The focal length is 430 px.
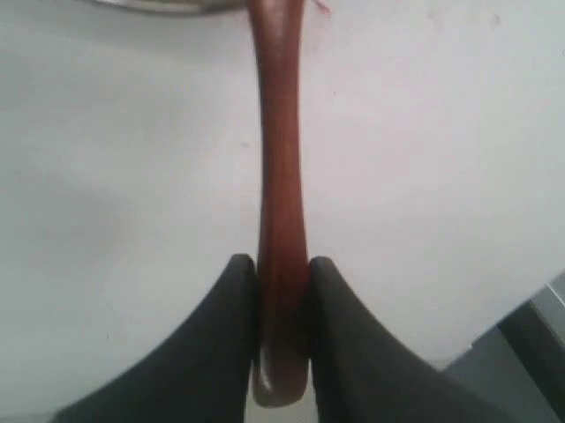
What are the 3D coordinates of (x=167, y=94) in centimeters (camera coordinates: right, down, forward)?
(-5.4, -4.6, 20.6)

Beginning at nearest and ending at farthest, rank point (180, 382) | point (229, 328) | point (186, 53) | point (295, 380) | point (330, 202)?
point (180, 382) < point (229, 328) < point (295, 380) < point (186, 53) < point (330, 202)

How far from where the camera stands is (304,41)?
211 mm

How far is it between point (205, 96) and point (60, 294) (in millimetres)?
159

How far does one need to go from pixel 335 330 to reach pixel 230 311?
2.3cm

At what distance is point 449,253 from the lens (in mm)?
398

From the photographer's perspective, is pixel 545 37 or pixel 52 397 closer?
pixel 545 37

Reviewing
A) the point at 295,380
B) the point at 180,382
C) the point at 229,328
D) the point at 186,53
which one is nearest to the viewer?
the point at 180,382

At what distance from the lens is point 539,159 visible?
13.48 inches

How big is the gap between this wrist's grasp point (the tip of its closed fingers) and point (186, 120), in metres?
0.130

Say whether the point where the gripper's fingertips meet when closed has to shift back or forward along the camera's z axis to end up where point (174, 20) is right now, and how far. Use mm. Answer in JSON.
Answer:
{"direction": "forward", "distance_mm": 64}

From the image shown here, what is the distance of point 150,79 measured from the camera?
0.649 ft

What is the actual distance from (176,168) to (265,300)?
0.480 feet

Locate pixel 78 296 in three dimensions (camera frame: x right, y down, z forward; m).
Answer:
(-0.128, 0.066, 0.277)

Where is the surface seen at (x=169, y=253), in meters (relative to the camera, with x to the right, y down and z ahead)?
(-0.071, 0.039, 0.278)

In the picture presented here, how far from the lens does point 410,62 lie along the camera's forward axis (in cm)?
23.9

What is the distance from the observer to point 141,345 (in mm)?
337

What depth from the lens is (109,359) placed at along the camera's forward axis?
1.100 ft

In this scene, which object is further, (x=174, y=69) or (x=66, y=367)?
(x=66, y=367)

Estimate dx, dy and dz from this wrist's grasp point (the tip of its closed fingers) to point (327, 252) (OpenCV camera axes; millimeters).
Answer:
(34, 13, 214)

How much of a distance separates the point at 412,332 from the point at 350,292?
0.430m

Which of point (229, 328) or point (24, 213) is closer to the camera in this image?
point (229, 328)

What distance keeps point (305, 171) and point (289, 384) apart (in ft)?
0.565

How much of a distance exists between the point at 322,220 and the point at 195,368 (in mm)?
240

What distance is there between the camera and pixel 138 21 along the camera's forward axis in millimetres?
180

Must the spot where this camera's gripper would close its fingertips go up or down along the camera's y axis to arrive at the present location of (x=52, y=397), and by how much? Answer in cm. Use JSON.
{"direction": "down", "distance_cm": 12.6}

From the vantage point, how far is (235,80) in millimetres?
212
